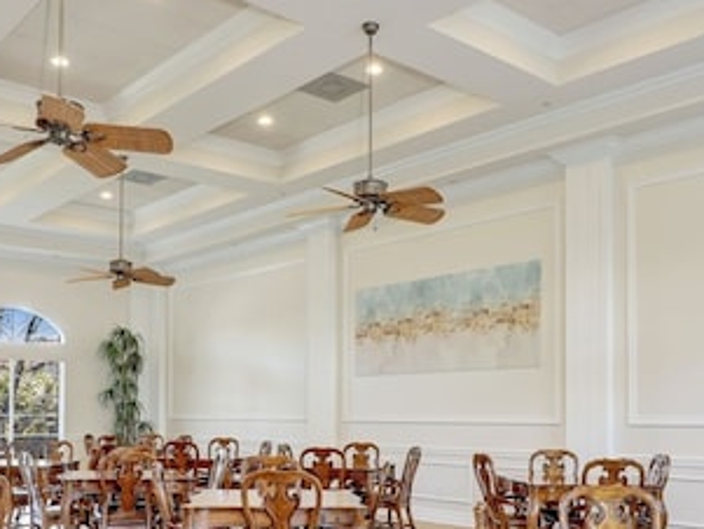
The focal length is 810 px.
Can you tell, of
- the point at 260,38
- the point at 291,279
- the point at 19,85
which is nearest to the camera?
the point at 260,38

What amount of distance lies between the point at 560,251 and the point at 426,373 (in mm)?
2142

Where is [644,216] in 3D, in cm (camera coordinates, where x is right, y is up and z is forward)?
(273, 42, 809)

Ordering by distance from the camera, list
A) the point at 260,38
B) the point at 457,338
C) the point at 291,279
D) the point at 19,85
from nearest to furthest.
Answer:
the point at 260,38
the point at 19,85
the point at 457,338
the point at 291,279

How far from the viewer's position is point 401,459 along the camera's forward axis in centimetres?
981

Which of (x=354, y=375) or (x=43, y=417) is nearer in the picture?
(x=354, y=375)

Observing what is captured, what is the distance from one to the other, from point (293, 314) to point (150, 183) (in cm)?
273

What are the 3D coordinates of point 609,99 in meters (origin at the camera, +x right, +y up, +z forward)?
(2.30, 1.46, 7.85)

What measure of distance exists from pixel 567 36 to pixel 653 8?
2.39 ft

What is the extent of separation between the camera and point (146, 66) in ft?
25.1

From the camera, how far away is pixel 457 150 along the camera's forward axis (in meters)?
9.04

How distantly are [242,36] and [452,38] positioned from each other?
174cm

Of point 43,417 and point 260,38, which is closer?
point 260,38

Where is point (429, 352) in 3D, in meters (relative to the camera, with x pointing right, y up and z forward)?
(0.90, -1.07, 9.71)

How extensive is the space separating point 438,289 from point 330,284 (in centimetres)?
170

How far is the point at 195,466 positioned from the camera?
7651mm

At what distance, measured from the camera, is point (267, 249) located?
12.3 metres

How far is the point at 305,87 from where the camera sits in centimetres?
823

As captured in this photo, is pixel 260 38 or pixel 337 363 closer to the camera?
pixel 260 38

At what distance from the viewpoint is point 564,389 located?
27.3 feet

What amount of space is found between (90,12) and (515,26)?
3.50 m

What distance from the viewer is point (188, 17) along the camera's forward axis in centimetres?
675

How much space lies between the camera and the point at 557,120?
325 inches
